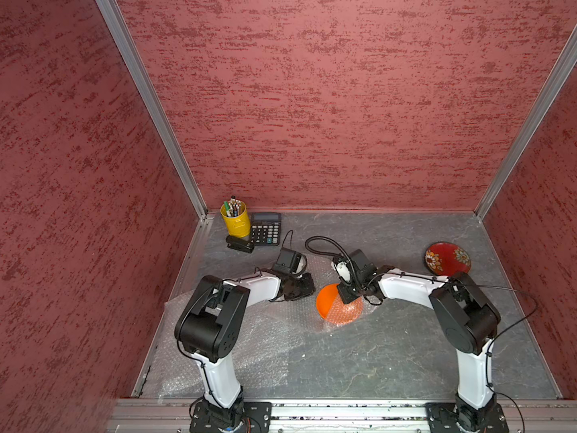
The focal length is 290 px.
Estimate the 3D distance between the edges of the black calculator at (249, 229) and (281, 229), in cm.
12.6
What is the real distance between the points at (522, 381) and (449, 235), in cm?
54.1
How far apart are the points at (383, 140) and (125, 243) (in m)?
0.850
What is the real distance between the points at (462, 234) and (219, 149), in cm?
98.2
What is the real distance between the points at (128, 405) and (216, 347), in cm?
54.0
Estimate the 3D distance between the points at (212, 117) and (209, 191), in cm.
33.9
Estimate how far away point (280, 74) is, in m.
0.834
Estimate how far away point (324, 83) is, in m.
0.851
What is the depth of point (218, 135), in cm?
99.9
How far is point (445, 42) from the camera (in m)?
0.774
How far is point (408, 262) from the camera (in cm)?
108.0
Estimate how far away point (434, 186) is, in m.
1.162
